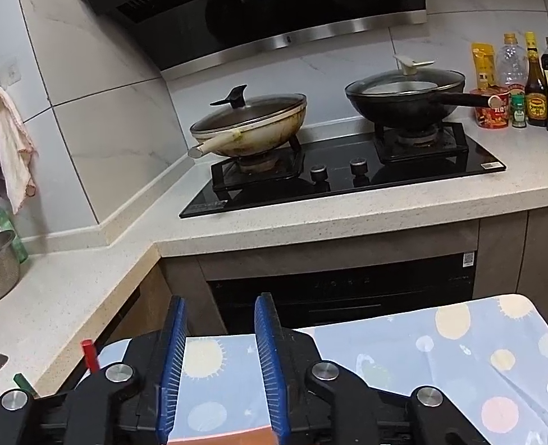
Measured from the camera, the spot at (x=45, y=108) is 0.620 m away.
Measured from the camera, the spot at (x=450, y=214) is 0.582 m away.
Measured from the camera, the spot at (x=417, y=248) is 0.638 m away.
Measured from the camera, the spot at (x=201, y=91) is 1.136 m away.
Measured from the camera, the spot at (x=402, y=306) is 0.707 m away.
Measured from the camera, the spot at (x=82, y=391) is 0.062 m away.
